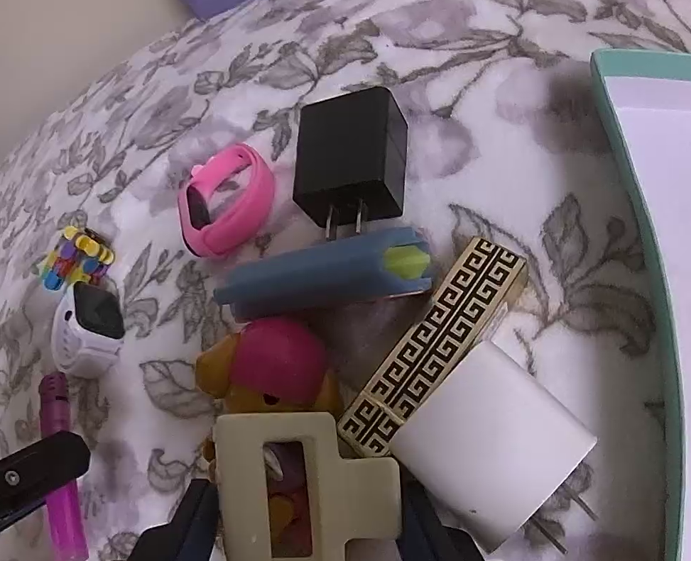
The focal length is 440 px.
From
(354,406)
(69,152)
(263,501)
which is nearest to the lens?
(263,501)

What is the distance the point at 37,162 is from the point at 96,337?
0.408 metres

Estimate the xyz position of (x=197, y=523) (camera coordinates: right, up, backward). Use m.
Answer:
(-0.033, -0.054, -0.084)

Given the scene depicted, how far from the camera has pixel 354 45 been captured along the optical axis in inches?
9.25

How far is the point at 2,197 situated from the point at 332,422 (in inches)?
24.78

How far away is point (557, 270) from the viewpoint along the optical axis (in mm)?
140

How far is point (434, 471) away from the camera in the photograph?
0.336 feet

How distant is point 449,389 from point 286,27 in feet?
1.003

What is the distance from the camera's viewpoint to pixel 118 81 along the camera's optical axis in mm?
427

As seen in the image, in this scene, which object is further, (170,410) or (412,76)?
(412,76)

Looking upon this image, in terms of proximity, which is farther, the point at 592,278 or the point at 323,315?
the point at 323,315

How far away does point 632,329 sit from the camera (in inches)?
4.76

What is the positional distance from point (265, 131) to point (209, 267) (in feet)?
0.292

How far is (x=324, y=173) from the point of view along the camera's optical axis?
6.57 inches

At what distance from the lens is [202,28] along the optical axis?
1.256 feet

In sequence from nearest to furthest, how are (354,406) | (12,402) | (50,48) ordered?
1. (354,406)
2. (12,402)
3. (50,48)

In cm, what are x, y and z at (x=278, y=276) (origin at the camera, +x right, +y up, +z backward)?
(-2.1, 0.2, -13.9)

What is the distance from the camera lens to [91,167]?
33.9 cm

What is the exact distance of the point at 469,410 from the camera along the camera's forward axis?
0.106m

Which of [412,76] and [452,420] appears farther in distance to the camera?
[412,76]

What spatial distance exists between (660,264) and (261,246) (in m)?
0.160

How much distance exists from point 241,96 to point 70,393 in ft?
0.675

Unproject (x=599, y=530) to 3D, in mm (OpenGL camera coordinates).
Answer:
(78, -68, -97)
